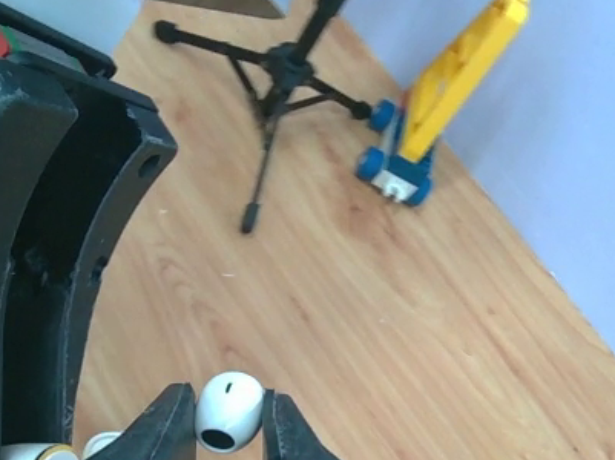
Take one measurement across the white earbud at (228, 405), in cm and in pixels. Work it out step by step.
Real size ≈ 1.8 cm
Opposite edges: (223, 453), (233, 371)
Apparent size = √((233 - 223)² + (453 - 371)²) = 83 px
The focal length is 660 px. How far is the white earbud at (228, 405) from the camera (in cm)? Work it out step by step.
Depth = focal length · real size / apparent size = 660 · 1.8 / 83 = 14.3 cm
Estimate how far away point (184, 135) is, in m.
0.51
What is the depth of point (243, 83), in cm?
53.6
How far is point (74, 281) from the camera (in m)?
0.17
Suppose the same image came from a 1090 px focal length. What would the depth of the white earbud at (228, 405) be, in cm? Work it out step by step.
Depth = focal length · real size / apparent size = 1090 · 1.8 / 83 = 23.6 cm
